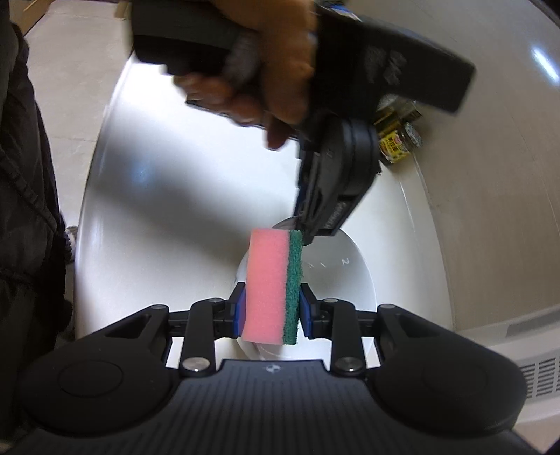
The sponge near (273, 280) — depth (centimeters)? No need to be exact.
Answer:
13 centimeters
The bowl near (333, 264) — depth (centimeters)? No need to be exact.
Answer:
31 centimeters
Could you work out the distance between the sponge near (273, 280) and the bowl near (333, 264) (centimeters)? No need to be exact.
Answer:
19 centimeters
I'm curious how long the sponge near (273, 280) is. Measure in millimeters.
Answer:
59 millimeters
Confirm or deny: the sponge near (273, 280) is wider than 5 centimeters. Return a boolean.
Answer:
false
